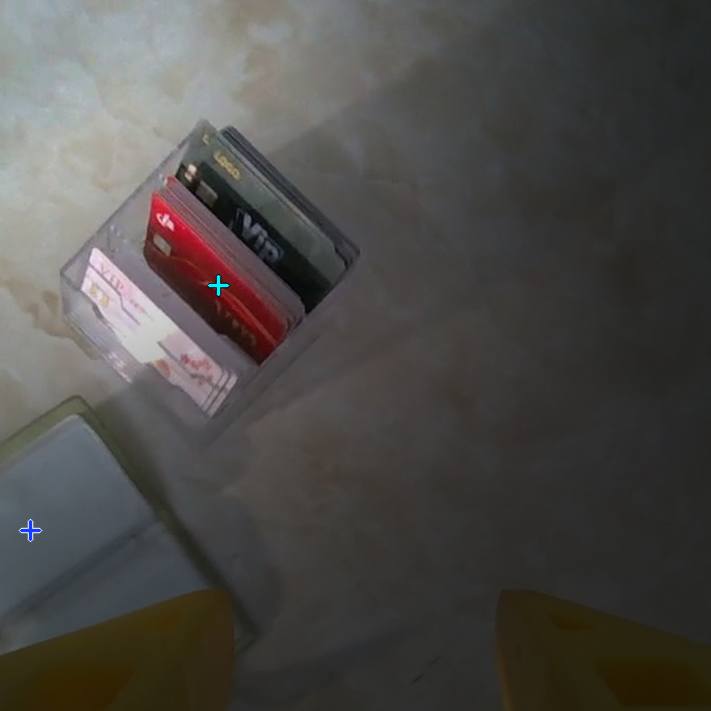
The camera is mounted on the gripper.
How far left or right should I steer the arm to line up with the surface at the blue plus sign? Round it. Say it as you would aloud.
left: sixteen centimetres
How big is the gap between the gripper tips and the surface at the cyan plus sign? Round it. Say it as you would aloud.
twenty-two centimetres
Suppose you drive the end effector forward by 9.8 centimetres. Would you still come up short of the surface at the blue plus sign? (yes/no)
yes
